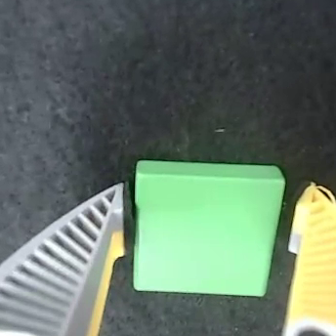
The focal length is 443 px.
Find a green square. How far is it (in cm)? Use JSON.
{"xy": [206, 226], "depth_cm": 10.5}
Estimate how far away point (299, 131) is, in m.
0.102
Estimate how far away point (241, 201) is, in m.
0.102
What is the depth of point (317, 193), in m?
0.108
